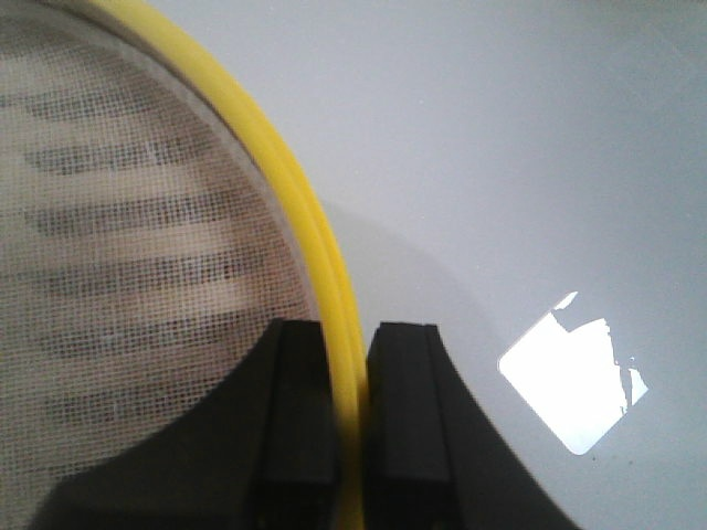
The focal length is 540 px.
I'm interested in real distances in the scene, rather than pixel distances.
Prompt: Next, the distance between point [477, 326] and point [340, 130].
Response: About 10.4 cm.

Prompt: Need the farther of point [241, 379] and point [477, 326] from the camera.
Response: Point [477, 326].

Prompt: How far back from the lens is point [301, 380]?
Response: About 9.2 cm.

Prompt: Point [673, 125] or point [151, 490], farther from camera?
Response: Point [673, 125].

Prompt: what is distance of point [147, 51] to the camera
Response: About 12.5 cm.

